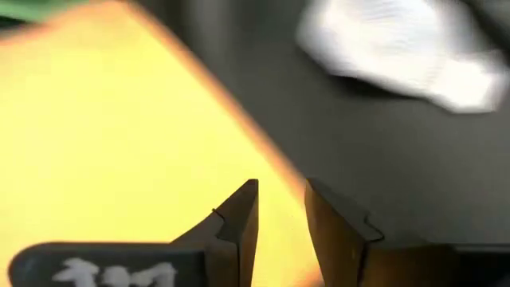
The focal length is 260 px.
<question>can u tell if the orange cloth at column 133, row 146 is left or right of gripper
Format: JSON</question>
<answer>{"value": "left"}</answer>
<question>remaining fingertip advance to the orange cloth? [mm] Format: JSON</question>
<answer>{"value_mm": 82}</answer>
